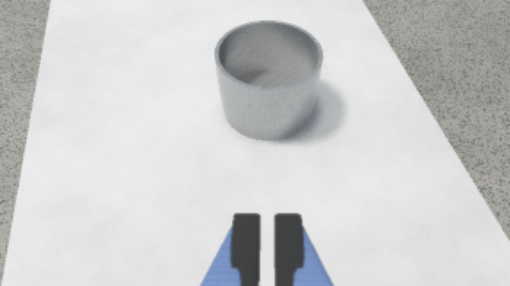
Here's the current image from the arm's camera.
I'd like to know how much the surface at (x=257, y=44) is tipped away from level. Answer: About 87°.
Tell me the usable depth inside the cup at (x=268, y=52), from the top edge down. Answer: About 3.2 centimeters.
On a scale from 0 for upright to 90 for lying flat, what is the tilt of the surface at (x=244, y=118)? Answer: About 5°.
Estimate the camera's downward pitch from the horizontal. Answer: About 50°.
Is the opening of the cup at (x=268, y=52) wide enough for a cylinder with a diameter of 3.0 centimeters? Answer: Yes.
